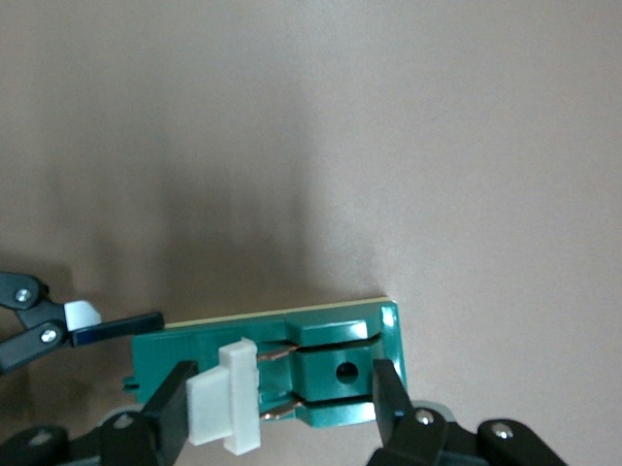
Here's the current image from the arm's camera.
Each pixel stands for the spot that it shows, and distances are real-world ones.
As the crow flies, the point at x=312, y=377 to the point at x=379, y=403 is 3 centimetres.
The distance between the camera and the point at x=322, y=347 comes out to 16 centimetres.
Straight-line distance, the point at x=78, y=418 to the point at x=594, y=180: 29 centimetres.
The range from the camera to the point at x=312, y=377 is 16 centimetres.
